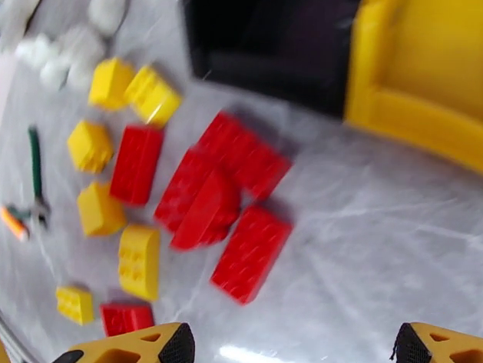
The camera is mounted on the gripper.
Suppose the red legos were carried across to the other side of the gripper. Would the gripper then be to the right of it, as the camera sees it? no
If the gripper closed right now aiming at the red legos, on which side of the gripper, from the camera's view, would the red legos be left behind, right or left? left
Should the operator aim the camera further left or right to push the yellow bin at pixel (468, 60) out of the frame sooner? left
